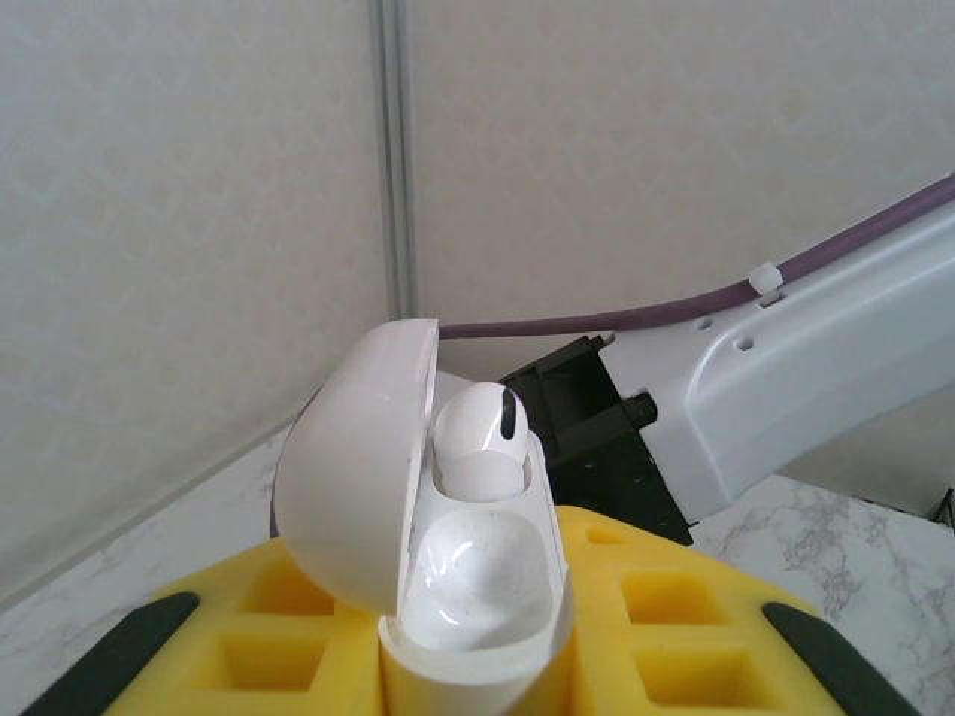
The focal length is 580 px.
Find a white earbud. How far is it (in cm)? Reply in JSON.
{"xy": [482, 424], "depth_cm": 8.7}
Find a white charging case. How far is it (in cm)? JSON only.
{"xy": [466, 585], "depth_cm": 6.5}
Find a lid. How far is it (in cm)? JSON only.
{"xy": [349, 463], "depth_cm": 5.3}
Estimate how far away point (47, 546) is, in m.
0.533
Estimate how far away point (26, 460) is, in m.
0.496
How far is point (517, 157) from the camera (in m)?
0.736
